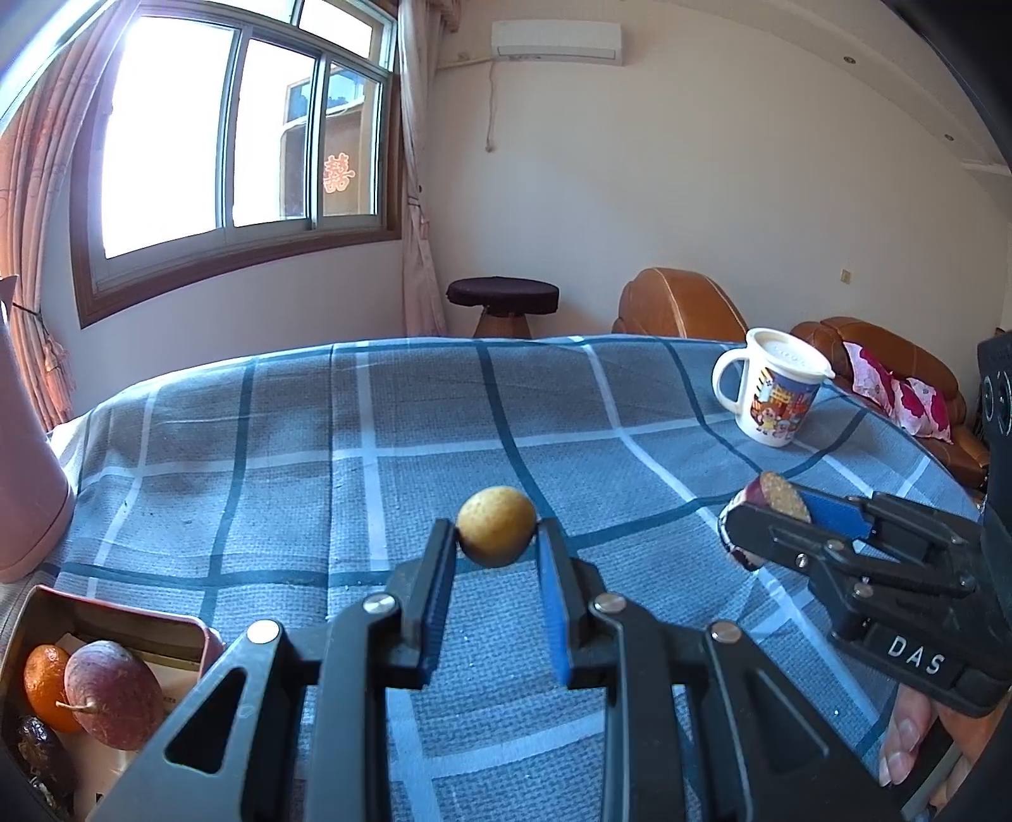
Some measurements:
Query: If you wanted to hide one of these under the other, which would go on top, the cartoon mug or the small round yellow-brown fruit at <497, 523>?
Result: The cartoon mug
Query: After turning this image 90 degrees to the right, is the cartoon mug in the top or bottom half?
Result: Bottom
Query: Which is less likely to get stuck when fed through a small hole, the cartoon mug or the small round yellow-brown fruit at <497, 523>?
Result: The small round yellow-brown fruit
Query: A curtain drawn across the picture starting from the left side would cover which first, the cartoon mug or the small round yellow-brown fruit at <497, 523>?
Result: The small round yellow-brown fruit
Query: With a gradient filter shading the upper part of the frame, which of the small round yellow-brown fruit at <497, 523> or the cartoon mug receives heavier shading?
Result: The cartoon mug
Query: Would the small round yellow-brown fruit at <497, 523> need a longer hook than the cartoon mug to pull it in to the camera?
Result: No
